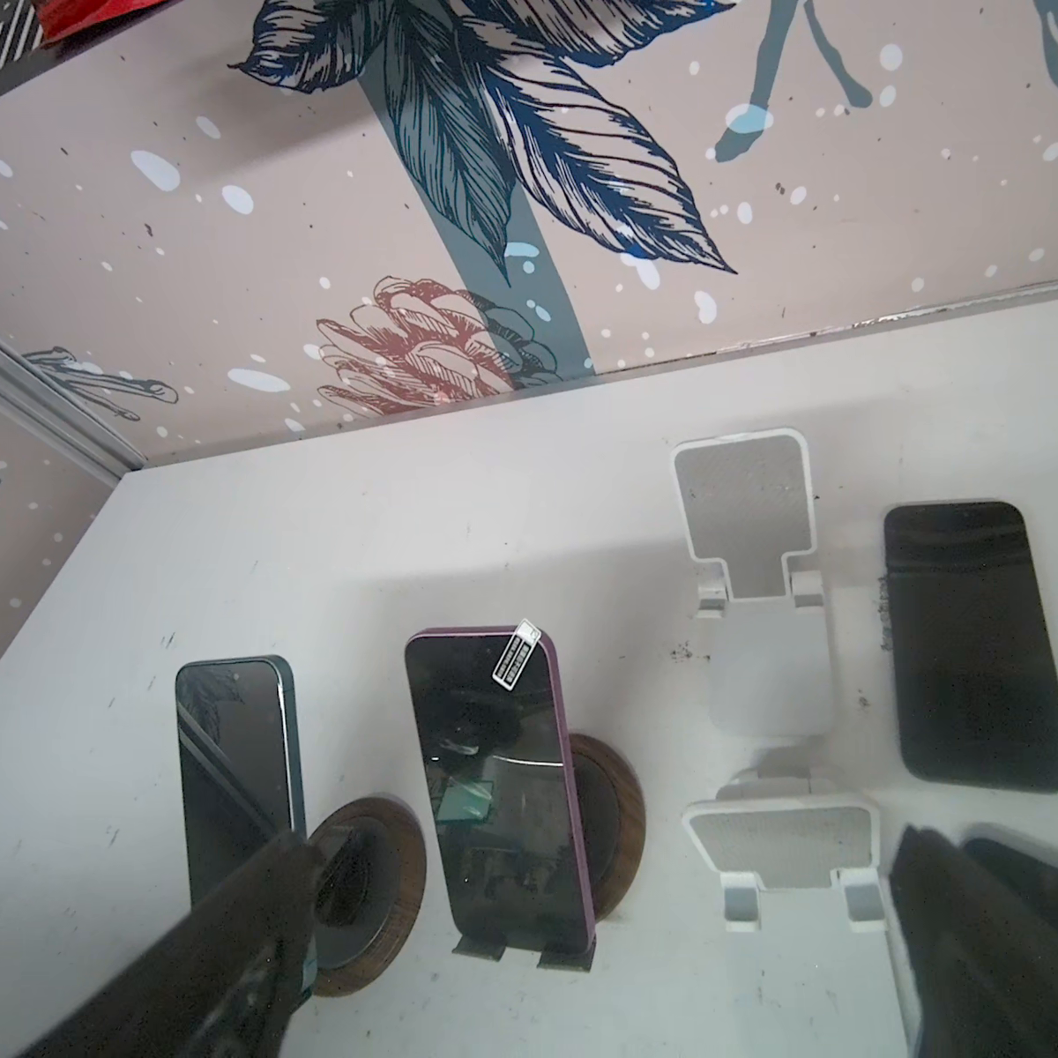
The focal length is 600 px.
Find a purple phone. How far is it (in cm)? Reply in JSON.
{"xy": [492, 733], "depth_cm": 25.7}
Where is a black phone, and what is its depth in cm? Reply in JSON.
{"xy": [979, 711], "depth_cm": 29.2}
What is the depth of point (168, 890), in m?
0.390
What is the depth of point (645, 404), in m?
0.493
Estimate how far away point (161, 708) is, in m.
0.482
